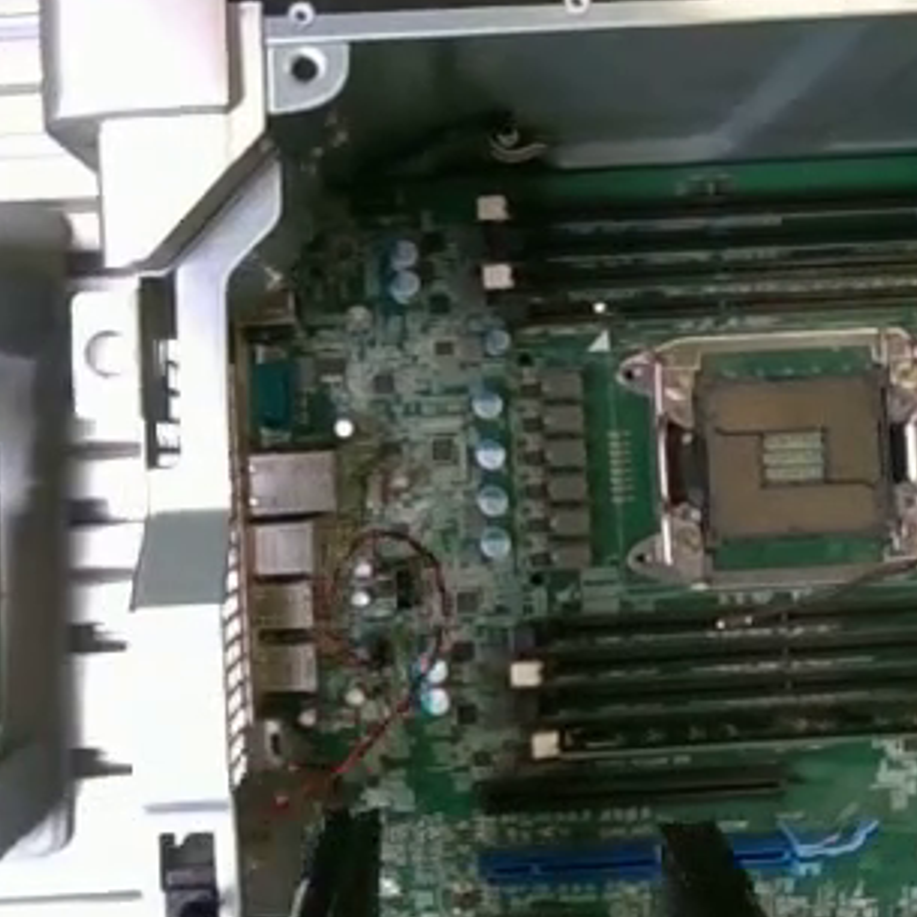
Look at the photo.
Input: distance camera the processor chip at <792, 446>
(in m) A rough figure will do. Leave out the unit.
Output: 0.36
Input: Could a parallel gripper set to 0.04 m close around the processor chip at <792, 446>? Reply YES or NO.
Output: NO
